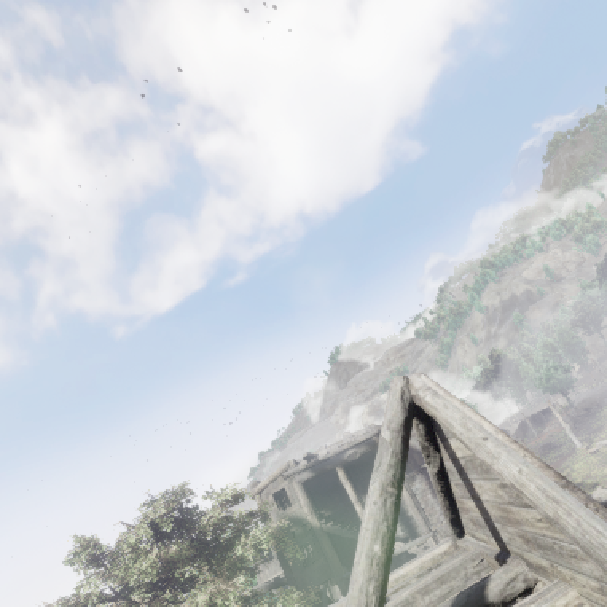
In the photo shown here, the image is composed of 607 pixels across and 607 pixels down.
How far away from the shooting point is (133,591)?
19009 millimetres

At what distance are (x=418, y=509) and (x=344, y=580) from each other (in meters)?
4.83

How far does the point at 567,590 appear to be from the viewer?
531cm

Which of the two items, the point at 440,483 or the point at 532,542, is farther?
the point at 440,483

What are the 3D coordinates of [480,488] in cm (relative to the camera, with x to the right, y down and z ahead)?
(266, 282, 731)

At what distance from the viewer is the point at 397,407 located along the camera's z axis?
7580 millimetres

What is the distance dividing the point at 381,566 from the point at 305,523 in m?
19.8

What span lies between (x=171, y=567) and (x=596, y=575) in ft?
56.4

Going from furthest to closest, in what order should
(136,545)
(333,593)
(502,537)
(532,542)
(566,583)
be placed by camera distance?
(333,593), (136,545), (502,537), (532,542), (566,583)

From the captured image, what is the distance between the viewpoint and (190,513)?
68.1 feet

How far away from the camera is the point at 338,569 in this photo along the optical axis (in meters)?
23.0

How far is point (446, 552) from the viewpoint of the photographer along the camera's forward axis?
10.9m

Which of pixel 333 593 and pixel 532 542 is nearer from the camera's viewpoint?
pixel 532 542

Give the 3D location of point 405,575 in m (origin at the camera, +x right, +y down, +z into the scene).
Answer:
(2.26, 6.08, 10.64)

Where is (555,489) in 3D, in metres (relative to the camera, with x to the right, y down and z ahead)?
(2.43, 1.83, 4.68)

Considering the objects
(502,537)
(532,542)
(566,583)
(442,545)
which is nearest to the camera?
(566,583)

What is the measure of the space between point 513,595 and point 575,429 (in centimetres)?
5637

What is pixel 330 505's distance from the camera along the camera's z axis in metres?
26.2

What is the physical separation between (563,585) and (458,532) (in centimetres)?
538

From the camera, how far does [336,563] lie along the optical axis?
911 inches

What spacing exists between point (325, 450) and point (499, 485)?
19.7m

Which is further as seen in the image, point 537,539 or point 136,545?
point 136,545

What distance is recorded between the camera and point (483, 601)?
6.74 meters
